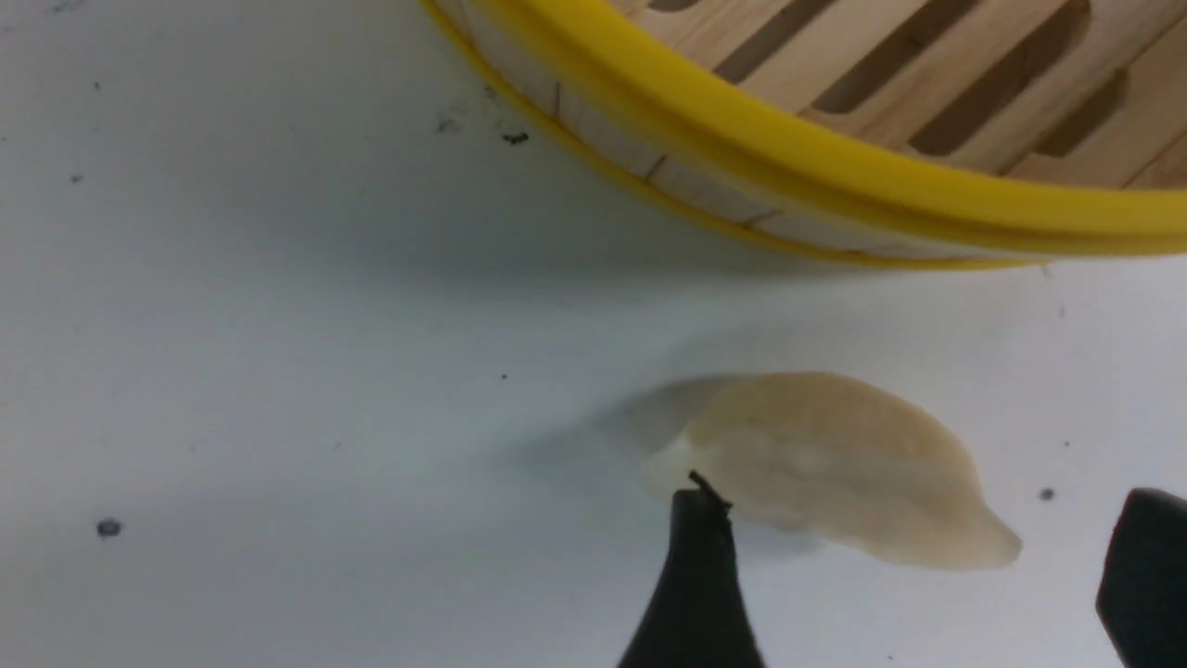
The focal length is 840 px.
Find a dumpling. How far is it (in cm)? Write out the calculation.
Position in the image: (830, 460)
Endpoints: (823, 536), (865, 384)
Size in the image = √((865 - 823)² + (536 - 384)²) = 158 px
Physical size ≈ 3.0 cm
Depth = focal length · physical size / size in the image = 840 · 3.0 / 158 = 15.9 cm
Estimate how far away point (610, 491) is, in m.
0.163
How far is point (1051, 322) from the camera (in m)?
0.168
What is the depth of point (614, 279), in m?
0.162
